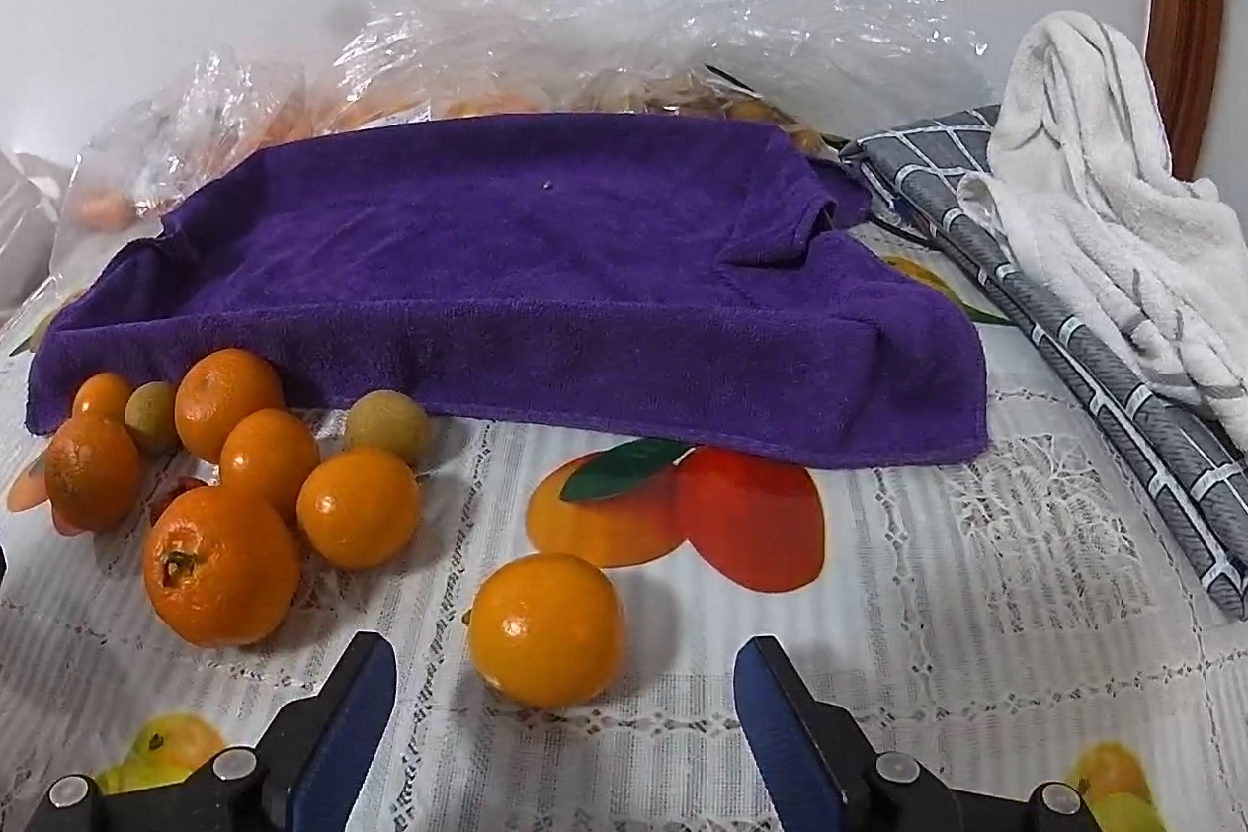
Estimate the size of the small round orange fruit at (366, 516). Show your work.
Real span ≈ 3.0 cm
Opposite edges: (331, 457), (391, 557)
Span in the image = √((391 − 331)² + (557 − 457)²) = 117 px
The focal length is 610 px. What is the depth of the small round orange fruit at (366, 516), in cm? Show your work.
Distance = focal length × real span / span in the image = 610 × 3.0 / 117 = 15.6 cm
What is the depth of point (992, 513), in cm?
15.6
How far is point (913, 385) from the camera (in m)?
0.162
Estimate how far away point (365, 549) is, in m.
0.147
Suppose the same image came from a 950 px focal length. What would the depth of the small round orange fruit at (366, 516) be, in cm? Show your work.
Distance = focal length × real span / span in the image = 950 × 3.0 / 117 = 24.4 cm
